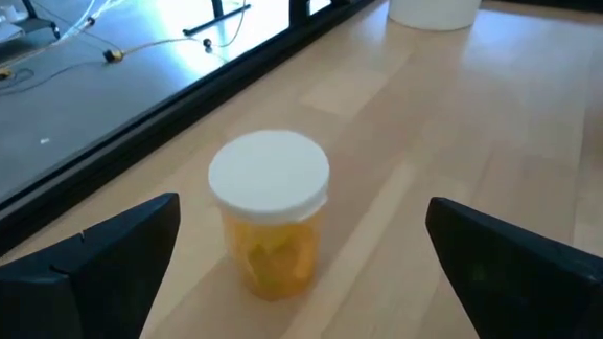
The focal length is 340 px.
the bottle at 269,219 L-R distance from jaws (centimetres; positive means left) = +1.2
